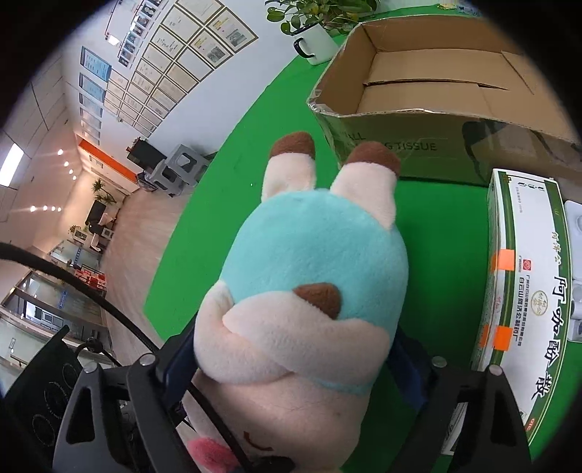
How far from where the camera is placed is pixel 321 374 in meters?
0.065

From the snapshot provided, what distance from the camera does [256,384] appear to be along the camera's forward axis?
6.7 centimetres

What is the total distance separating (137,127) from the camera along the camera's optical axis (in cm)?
202.1

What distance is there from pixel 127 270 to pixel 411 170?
384.3 cm

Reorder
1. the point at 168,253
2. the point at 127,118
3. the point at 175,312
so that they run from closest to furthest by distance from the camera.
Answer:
the point at 175,312 < the point at 168,253 < the point at 127,118

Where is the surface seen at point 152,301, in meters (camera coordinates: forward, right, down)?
(0.354, -0.269, 0.096)

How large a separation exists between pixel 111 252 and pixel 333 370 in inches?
256.56

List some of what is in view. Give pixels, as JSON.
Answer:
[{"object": "green-and-white medicine box", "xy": [524, 291]}]

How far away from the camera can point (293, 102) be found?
1.171ft

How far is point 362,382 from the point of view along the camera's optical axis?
0.068 m

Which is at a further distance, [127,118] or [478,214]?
[127,118]

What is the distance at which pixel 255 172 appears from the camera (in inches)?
12.13

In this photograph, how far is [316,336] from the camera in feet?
0.218

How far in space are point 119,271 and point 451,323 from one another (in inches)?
180.29

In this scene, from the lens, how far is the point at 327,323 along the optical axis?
69 millimetres

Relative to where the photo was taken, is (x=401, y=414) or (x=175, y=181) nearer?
(x=401, y=414)

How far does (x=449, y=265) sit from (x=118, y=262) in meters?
4.957

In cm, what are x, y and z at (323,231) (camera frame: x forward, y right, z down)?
(8.0, 1.1, -0.7)
